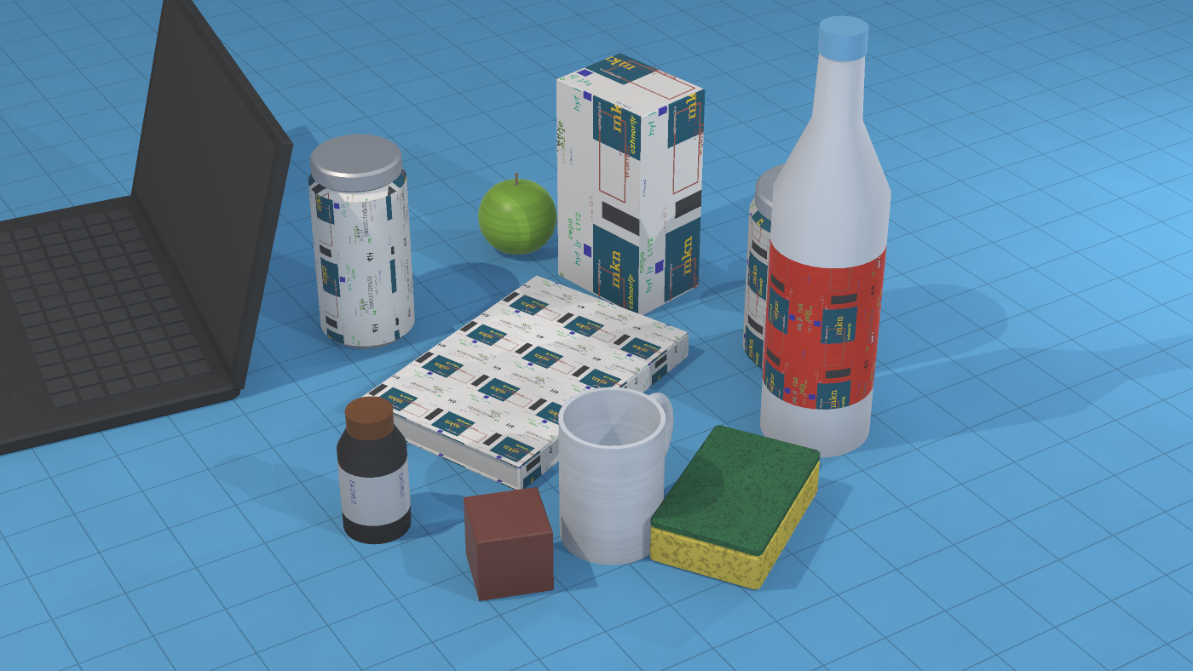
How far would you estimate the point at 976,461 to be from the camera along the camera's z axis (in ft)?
4.402

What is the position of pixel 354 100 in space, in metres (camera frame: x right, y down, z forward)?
(-0.221, -0.215, 1.808)

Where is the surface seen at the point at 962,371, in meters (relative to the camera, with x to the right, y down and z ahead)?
(0.265, 0.026, 1.434)

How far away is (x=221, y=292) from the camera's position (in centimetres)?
142.2

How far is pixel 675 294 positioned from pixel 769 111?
339 millimetres

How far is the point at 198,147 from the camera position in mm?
1475

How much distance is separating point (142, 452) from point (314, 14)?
2.427 ft

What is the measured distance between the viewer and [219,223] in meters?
1.428

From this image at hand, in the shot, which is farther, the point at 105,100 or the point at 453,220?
the point at 105,100

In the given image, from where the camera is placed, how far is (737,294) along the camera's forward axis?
1.525 metres

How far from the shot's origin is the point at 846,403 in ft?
4.348

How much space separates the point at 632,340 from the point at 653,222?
9.3cm

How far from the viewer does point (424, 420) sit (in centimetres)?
134.7

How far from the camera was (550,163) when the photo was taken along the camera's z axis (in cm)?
170.5

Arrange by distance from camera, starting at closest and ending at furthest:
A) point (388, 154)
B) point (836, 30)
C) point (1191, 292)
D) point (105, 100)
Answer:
point (836, 30), point (388, 154), point (1191, 292), point (105, 100)

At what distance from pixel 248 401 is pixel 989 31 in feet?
2.947

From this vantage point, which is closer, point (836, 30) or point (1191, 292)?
point (836, 30)
